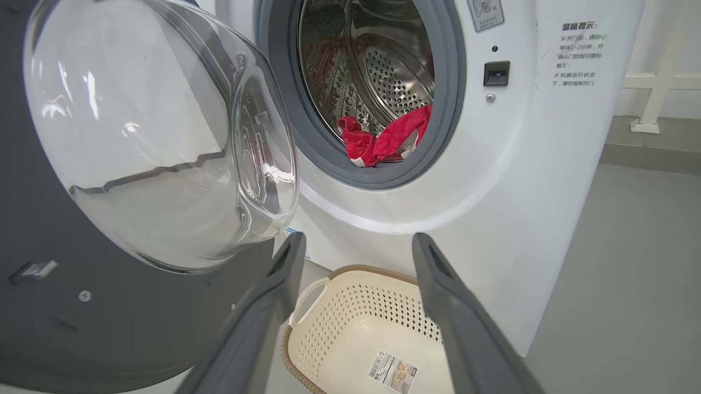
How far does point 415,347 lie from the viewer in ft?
1.631

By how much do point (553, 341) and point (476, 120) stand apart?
43.6 cm

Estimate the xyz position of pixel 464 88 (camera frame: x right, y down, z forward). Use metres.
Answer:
(0.122, -0.115, 0.280)

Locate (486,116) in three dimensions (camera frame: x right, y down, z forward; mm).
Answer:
(146, -86, 282)

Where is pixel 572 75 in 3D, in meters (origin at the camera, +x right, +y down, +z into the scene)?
(0.180, -0.099, 0.209)

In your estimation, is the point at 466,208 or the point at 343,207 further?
the point at 343,207

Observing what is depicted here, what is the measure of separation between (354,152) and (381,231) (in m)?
0.148

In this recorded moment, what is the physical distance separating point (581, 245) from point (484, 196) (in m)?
0.484

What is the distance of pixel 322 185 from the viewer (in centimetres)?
52.4

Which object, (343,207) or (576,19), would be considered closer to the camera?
(576,19)

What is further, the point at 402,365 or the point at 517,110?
the point at 402,365

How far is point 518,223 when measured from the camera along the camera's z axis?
0.307m

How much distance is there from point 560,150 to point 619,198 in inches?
27.71

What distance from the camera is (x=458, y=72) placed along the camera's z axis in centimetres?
27.4

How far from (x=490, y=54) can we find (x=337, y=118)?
0.364 m

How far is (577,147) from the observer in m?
0.232

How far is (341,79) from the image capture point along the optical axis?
0.619m

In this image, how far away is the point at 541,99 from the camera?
9.04 inches

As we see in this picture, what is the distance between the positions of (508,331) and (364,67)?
0.611m

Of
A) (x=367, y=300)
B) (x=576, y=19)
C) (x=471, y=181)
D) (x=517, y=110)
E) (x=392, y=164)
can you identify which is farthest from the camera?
(x=367, y=300)

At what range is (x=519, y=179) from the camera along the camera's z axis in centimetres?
27.9

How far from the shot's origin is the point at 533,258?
0.320 m

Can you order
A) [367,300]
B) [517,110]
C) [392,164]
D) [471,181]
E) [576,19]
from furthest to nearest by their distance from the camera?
1. [367,300]
2. [392,164]
3. [471,181]
4. [517,110]
5. [576,19]
